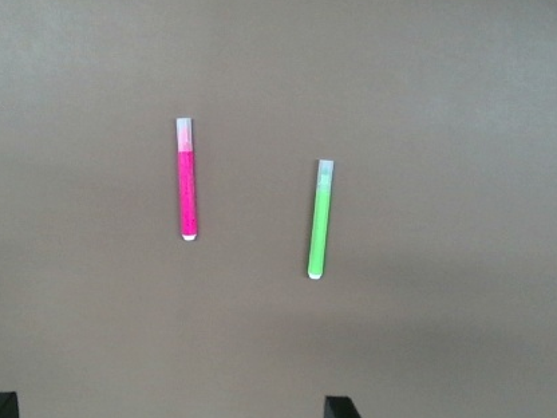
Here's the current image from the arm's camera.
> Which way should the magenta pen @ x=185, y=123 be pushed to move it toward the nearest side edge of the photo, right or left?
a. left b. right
a
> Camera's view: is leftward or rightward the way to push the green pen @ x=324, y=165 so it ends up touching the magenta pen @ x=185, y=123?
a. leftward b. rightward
a
